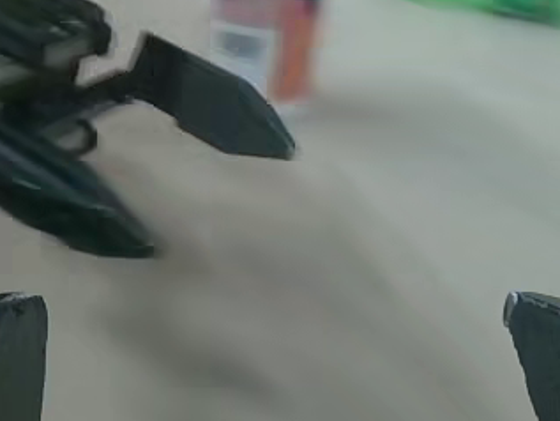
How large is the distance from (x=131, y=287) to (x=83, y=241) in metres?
0.069

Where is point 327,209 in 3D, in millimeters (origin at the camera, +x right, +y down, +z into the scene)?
(21, 0, 312)

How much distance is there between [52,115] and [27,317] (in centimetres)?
17.2

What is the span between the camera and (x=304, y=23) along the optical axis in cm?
37.5

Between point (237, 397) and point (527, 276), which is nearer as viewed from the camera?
point (237, 397)

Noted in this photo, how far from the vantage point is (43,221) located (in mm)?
187

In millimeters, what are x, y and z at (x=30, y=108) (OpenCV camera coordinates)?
(-86, -35, 234)

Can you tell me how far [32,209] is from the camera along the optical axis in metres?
0.186

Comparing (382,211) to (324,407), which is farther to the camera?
(382,211)

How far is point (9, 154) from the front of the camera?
0.615 feet

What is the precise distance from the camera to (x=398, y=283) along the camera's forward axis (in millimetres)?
271

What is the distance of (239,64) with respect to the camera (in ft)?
1.251

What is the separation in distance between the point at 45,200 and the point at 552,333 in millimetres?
135

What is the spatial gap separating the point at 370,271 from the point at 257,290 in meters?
0.048

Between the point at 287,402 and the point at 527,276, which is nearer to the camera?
the point at 287,402

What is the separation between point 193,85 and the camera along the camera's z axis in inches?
9.95

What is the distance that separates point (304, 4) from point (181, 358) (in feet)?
0.721

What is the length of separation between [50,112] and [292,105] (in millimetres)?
179

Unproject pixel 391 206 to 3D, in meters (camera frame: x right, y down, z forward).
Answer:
(0.050, -0.001, 0.323)

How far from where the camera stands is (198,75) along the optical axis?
0.822 ft

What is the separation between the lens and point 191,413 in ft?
0.659
